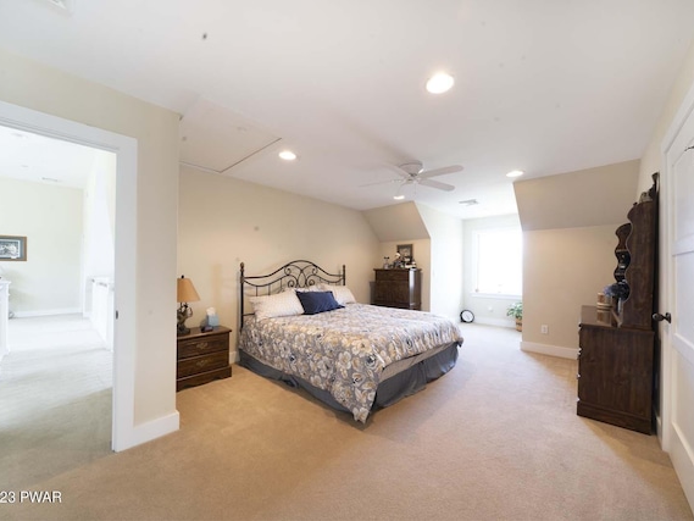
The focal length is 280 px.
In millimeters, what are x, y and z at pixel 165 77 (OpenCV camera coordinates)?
(-1180, -1196, 1903)

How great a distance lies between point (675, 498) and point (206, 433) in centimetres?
304

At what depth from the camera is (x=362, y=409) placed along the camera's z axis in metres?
2.31

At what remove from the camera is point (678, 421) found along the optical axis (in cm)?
174

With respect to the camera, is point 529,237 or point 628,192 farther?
point 529,237

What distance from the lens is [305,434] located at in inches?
87.0

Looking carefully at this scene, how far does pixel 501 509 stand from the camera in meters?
1.49

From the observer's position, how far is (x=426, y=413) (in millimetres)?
2520

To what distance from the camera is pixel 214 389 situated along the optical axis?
306 centimetres

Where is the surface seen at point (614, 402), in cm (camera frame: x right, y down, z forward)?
(226, 119, 227)

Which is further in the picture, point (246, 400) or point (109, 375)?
point (109, 375)

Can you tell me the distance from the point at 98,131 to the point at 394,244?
16.6 ft

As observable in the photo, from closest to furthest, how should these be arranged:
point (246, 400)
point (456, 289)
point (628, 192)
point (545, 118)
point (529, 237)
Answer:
point (545, 118), point (246, 400), point (628, 192), point (529, 237), point (456, 289)

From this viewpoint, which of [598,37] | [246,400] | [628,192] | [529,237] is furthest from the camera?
[529,237]

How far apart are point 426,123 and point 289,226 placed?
2.89m

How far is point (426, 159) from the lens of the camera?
10.1 feet

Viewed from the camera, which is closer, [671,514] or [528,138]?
[671,514]

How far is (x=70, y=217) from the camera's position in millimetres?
7158

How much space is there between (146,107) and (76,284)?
7472 mm

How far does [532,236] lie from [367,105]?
12.4 feet

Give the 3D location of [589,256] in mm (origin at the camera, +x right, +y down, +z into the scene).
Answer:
(3586, -53, 3977)

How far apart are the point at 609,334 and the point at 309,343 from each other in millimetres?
2705

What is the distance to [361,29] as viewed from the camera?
1.43 meters
